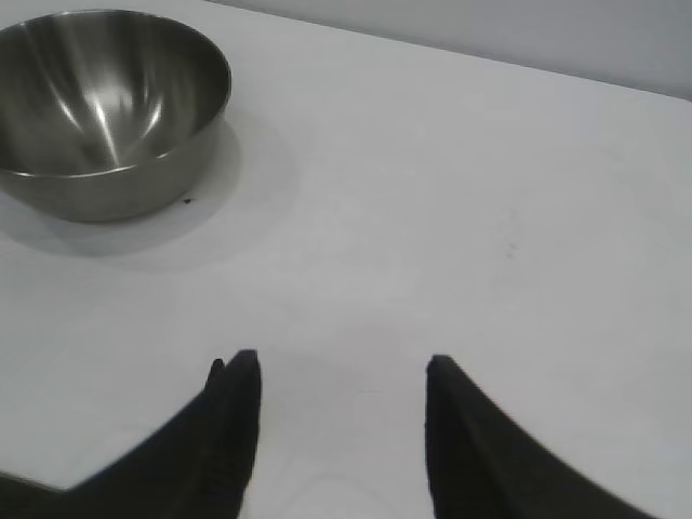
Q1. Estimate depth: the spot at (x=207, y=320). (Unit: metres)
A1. Roughly 0.336 m.

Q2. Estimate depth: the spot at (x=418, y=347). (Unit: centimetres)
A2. About 33.5 cm from the camera.

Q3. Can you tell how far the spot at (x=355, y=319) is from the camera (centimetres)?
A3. Maybe 34.4 cm.

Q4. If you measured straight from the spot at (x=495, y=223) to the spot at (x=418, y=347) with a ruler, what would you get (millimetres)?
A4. ~124 mm

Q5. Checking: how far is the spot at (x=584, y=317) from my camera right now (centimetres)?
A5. The depth is 35.8 cm.

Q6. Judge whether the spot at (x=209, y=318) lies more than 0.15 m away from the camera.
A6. Yep

